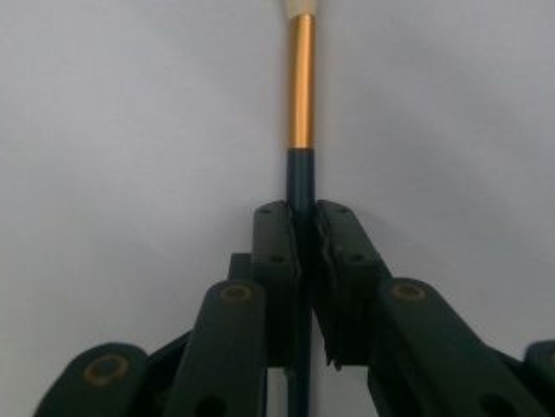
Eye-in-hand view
Operator: The spot at pixel 18,185 is how far from the camera?
A. 7.0 inches B. 11.5 inches C. 4.2 inches
Robot: C.
Operator: The spot at pixel 450,110 is how far from the camera?
A. 4.2 inches B. 2.1 inches
Robot: A.
Operator: The spot at pixel 58,94 is how far from the camera?
A. 11.9 inches B. 20.3 inches C. 4.1 inches D. 7.0 inches
Robot: C.
Operator: The spot at pixel 97,21 is how far from the camera?
A. 18.9 inches B. 4.1 inches C. 40.6 inches D. 8.8 inches
Robot: B.
Operator: The spot at pixel 186,353 is how far from the camera?
A. 0.4 inches B. 1.1 inches C. 0.6 inches D. 2.1 inches
Robot: D.
